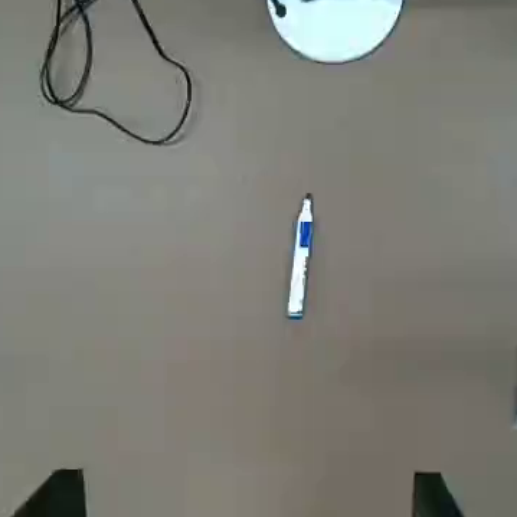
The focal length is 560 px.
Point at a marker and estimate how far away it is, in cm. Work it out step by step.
Location: (303, 225)
Opposite edges: (293, 319), (308, 193)
Size in pixels = √((308 − 293)² + (319 − 193)²) = 127 px
Actual size ≈ 13.7 cm
Distance from the camera = focal length × actual size / size in pixels = 560 × 13.7 / 127 = 60.4 cm
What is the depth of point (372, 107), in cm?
58.6
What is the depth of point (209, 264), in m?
0.616
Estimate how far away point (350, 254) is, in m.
0.608
